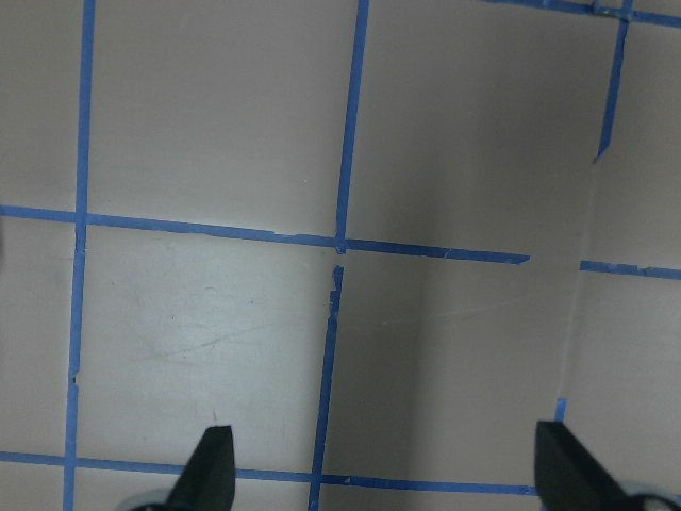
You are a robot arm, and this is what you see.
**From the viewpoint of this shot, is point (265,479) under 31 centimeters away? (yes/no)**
no

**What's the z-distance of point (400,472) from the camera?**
Point (400,472) is at a depth of 50.0 centimeters.

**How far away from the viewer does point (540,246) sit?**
The range from the camera to point (540,246) is 48.0 centimeters.

